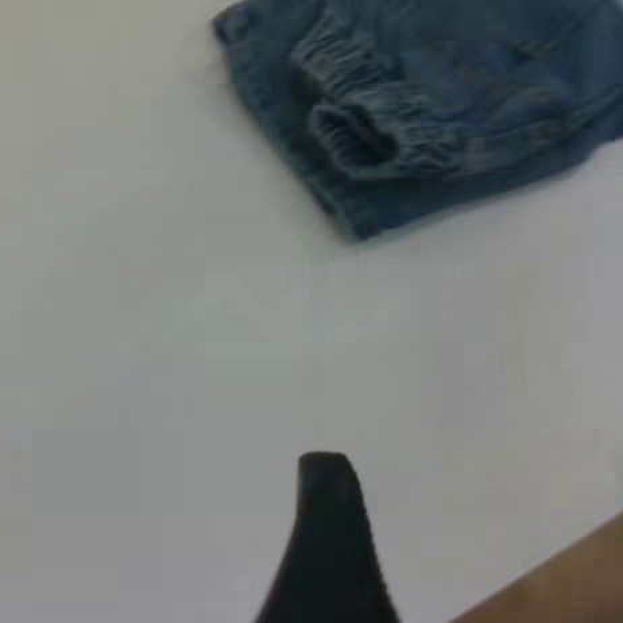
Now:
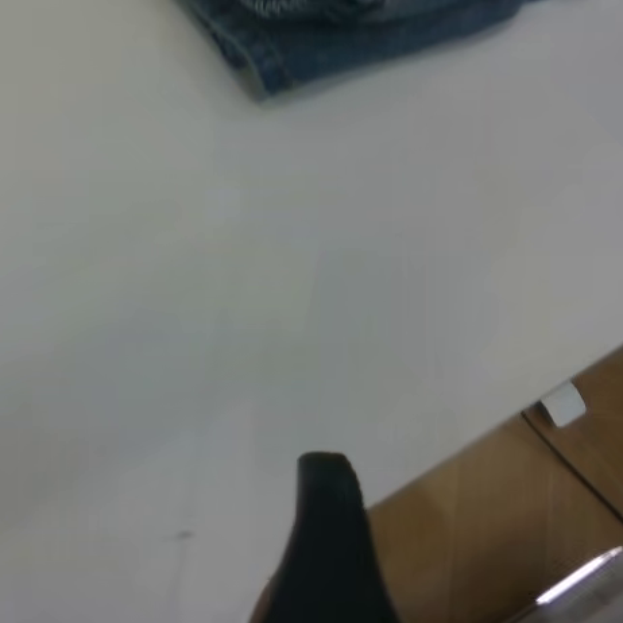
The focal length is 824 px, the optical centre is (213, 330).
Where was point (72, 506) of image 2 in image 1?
[193, 621]
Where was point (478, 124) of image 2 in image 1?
[555, 263]
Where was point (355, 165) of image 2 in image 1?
[440, 303]
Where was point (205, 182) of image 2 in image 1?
[304, 322]
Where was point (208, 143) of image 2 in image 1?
[306, 286]
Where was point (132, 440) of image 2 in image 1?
[244, 561]
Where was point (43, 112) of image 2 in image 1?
[163, 261]
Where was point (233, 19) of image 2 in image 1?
[328, 175]
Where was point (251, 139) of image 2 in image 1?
[345, 281]
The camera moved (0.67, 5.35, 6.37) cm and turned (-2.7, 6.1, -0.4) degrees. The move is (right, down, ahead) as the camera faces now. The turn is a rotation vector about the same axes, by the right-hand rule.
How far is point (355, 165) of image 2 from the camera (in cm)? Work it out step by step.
In image 1: (440, 303)
Lens distortion: small
With the camera's turn undone = (440, 303) rotated by (2.7, -6.1, 0.4) degrees = (349, 266)
Shift in y = 266 - 165 = 101 px
Pixels from centre = 266 - 330 = -64 px
Depth = (focal length · move down - pixels from centre · move ahead) / shift = (824 · 5.35 - (-64) · 6.37) / 101 = (4408.4 - (-407.68)) / 101 = 4816.08 / 101 = 47.7 cm
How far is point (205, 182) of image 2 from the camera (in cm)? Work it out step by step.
In image 1: (304, 322)
Lens distortion: small
With the camera's turn undone = (304, 322) rotated by (2.7, -6.1, 0.4) degrees = (216, 284)
Shift in y = 284 - 182 = 102 px
Pixels from centre = 284 - 330 = -46 px
Depth = (focal length · move down - pixels from centre · move ahead) / shift = (824 · 5.35 - (-46) · 6.37) / 102 = (4408.4 - (-293.02)) / 102 = 4701.42 / 102 = 46.1 cm
